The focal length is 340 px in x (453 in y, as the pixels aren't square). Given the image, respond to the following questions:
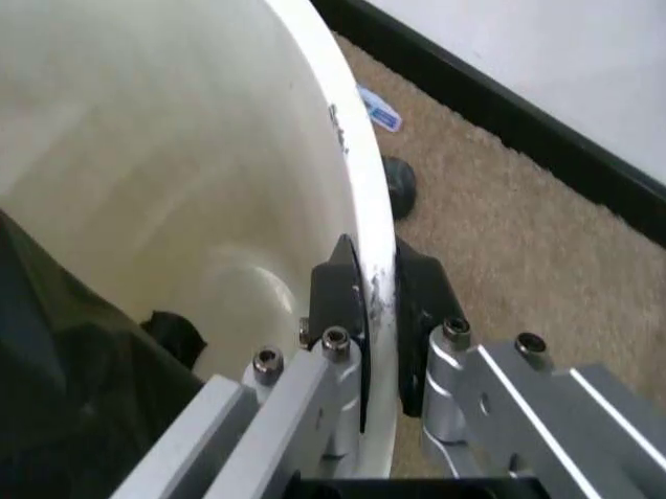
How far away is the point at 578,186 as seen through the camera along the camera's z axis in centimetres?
37.2

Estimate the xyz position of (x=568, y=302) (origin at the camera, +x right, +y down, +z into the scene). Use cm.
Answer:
(23.9, 4.1, 34.5)

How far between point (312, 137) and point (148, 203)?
142 mm

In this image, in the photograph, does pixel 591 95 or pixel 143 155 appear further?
pixel 591 95

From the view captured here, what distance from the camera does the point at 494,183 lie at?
0.39 metres

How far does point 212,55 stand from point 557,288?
358mm

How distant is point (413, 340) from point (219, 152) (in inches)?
6.37

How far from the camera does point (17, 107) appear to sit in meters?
0.17

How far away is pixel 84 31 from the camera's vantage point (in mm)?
166

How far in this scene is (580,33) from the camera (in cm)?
28.5

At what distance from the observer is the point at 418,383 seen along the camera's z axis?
0.321 ft

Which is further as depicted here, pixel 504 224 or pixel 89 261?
pixel 504 224

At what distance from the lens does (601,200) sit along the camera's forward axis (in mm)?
366

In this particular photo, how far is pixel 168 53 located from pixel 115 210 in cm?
9.6

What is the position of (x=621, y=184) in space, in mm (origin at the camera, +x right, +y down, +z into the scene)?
(293, -49, 344)

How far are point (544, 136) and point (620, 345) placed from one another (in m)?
0.17

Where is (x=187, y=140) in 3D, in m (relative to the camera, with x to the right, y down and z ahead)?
(-0.090, -0.050, 0.210)

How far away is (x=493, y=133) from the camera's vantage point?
0.40m

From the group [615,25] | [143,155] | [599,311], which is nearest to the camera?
[143,155]

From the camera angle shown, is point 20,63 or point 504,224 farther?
point 504,224

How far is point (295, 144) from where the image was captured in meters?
0.17

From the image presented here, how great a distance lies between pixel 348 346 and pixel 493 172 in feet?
1.19

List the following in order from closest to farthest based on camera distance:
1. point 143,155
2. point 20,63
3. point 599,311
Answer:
point 20,63 → point 143,155 → point 599,311
